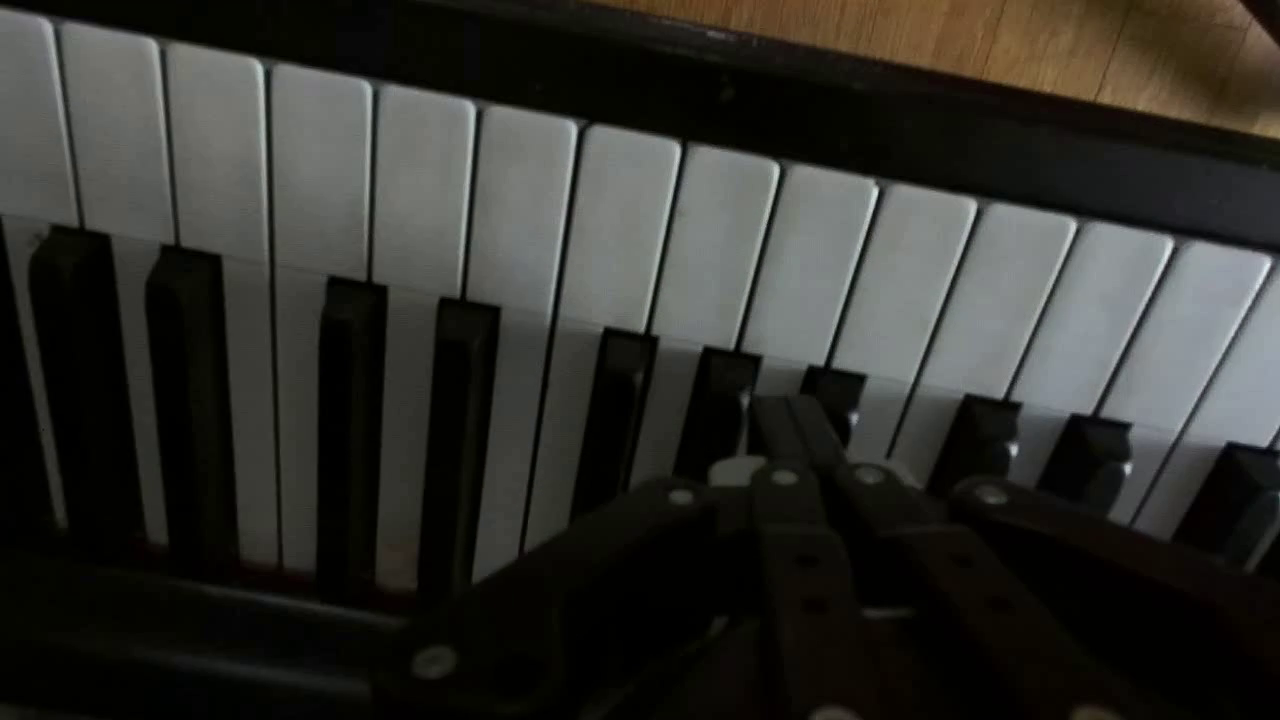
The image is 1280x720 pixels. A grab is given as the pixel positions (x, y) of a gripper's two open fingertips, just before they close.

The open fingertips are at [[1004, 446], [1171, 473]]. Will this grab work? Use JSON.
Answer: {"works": false, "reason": "blocked"}

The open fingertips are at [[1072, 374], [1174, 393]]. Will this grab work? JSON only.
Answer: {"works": false, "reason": "misses"}

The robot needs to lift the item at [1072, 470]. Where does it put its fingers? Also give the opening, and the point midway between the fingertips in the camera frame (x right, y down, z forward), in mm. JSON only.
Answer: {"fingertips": [[1058, 504], [1117, 407]], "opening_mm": 30, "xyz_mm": [115, 25, 191]}

